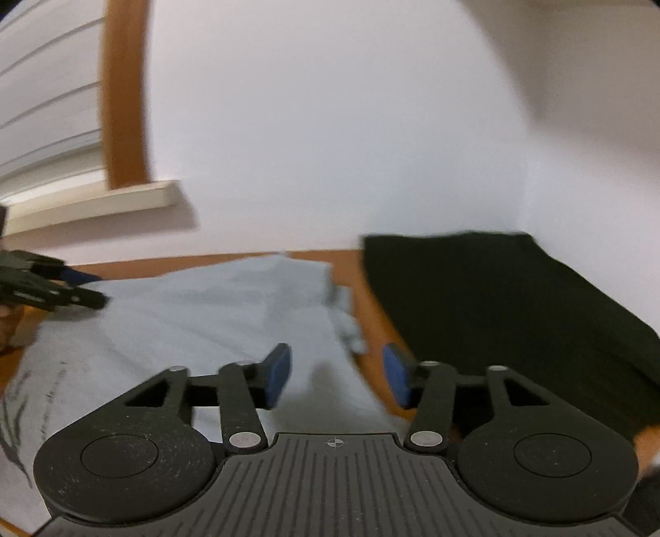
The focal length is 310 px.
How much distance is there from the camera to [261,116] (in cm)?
34.1

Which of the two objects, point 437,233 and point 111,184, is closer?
point 111,184

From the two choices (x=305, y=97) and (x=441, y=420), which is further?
(x=305, y=97)

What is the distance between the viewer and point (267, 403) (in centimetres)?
9.0

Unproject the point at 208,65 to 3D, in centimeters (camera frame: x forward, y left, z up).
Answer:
(29.1, 16.4, 28.1)

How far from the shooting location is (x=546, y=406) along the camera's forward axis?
0.061m

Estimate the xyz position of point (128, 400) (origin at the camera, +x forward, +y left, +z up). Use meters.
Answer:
(0.067, 0.058, -0.032)

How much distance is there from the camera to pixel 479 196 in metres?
0.452

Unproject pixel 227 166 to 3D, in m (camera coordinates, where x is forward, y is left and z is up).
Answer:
(0.365, 0.143, 0.157)

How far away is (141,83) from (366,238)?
393mm

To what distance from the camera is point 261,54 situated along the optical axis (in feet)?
0.982

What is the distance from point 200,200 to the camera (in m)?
0.379

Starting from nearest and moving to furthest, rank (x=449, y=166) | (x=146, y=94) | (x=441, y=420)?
1. (x=441, y=420)
2. (x=146, y=94)
3. (x=449, y=166)

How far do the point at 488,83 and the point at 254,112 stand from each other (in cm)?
35.2

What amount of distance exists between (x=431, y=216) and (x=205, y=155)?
1.119 ft

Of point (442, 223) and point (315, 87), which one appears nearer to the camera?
point (315, 87)

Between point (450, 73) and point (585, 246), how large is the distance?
318mm

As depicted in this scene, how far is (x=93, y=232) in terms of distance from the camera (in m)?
0.354

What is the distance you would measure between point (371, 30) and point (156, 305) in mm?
421

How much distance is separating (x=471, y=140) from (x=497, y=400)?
0.452m

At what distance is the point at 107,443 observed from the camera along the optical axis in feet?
0.153

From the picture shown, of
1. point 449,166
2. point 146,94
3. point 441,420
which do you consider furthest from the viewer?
point 449,166

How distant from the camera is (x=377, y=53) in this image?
32.2 cm
